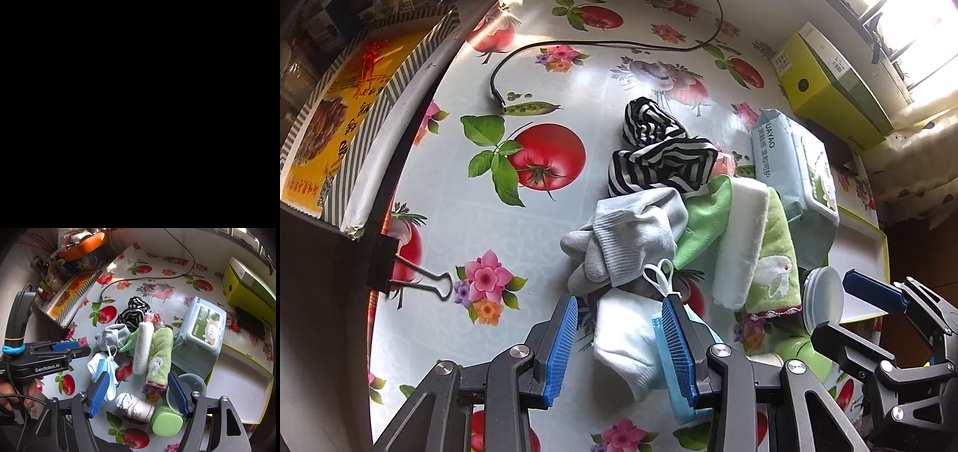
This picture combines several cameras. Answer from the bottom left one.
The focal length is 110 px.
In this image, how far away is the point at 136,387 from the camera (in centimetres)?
22.3

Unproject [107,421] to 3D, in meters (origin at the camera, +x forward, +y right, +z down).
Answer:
(0.206, -0.075, 0.192)

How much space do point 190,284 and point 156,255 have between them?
0.873ft

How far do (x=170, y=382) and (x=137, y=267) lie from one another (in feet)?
1.495

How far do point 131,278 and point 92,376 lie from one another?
1.180 ft

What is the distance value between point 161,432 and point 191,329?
0.188 m

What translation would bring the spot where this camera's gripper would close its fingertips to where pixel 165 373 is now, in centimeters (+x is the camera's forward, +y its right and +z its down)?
(4.1, 4.6, 1.1)

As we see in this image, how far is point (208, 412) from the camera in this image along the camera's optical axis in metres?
0.061

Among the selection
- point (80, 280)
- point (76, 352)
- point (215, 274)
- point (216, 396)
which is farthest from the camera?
point (80, 280)

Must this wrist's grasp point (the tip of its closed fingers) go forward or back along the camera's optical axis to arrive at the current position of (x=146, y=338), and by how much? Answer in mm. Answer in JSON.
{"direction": "forward", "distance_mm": 60}

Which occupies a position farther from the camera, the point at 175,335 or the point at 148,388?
the point at 175,335

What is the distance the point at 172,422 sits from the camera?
0.132 m

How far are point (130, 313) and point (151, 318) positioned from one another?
5.7 cm

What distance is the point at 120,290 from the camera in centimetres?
33.6

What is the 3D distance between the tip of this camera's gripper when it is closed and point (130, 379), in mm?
113

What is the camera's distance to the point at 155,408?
0.651ft

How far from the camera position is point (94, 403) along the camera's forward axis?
0.072m

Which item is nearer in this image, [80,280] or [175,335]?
[175,335]

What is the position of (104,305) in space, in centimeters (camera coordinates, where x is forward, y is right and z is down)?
(32.7, -11.1, -13.4)

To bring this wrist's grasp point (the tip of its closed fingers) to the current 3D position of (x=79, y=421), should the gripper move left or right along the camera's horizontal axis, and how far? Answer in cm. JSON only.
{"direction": "left", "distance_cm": 3.9}

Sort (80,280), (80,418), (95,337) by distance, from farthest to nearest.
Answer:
1. (80,280)
2. (95,337)
3. (80,418)

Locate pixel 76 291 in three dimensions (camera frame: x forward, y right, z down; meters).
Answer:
(0.419, -0.312, -0.270)

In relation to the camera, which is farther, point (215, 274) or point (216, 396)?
point (215, 274)

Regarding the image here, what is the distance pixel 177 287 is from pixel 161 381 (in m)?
0.294

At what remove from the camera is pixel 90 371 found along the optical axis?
0.216 meters

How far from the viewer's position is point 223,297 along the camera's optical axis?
0.250 metres

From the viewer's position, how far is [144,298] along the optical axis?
30.0cm
